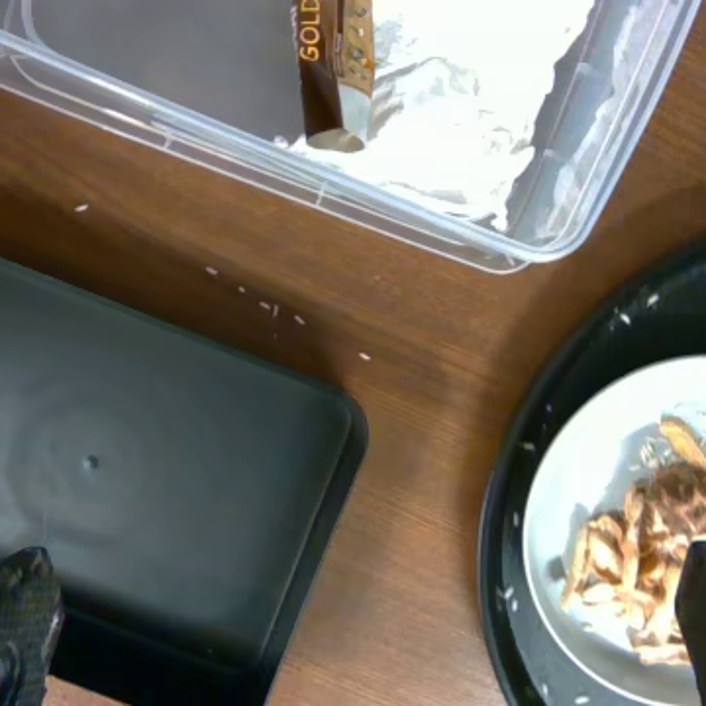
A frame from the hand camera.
fingertip-to-small black tray at column 12, row 418 distance (mm) = 320
